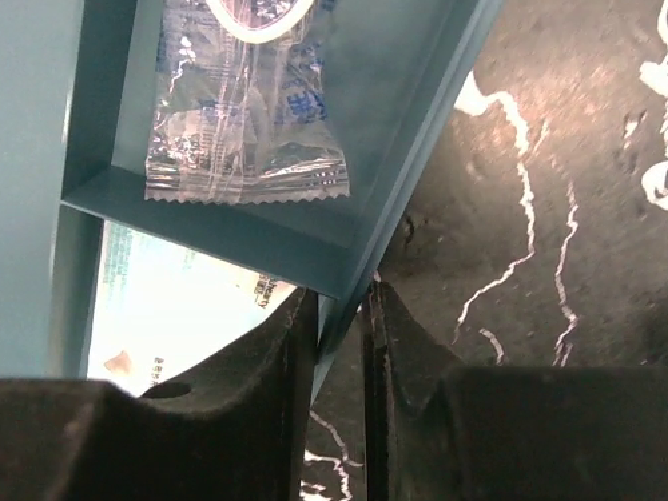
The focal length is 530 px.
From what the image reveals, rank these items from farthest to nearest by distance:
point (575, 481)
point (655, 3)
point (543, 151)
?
point (543, 151), point (655, 3), point (575, 481)

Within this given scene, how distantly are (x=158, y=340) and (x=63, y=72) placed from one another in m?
0.087

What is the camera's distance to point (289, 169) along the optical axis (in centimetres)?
14.2

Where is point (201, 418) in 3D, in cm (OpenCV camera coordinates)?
(-1.1, 1.4, 4.5)

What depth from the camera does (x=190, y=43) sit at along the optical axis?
128 mm

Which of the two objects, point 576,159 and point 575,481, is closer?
point 575,481

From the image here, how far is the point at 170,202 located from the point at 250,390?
0.090m

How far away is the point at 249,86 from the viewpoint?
5.16 inches

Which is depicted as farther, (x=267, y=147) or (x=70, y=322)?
(x=70, y=322)

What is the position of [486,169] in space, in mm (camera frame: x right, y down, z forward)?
(42, -22, 142)

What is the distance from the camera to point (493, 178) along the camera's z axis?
0.469 feet

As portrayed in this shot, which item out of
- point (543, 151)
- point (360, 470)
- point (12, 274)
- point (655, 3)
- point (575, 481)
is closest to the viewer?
point (575, 481)

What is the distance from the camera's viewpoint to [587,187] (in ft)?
0.463

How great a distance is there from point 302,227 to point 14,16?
90mm

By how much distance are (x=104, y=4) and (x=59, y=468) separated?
4.81 inches

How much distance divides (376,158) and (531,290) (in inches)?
2.56

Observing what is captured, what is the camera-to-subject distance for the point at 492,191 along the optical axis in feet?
0.475

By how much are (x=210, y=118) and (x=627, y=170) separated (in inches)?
4.43

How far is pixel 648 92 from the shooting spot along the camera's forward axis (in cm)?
12.7

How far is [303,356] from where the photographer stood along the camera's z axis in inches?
4.64

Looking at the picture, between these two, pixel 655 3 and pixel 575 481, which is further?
pixel 655 3

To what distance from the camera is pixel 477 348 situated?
17.3cm

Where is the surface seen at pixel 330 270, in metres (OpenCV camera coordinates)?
(-0.001, 0.006, 0.148)
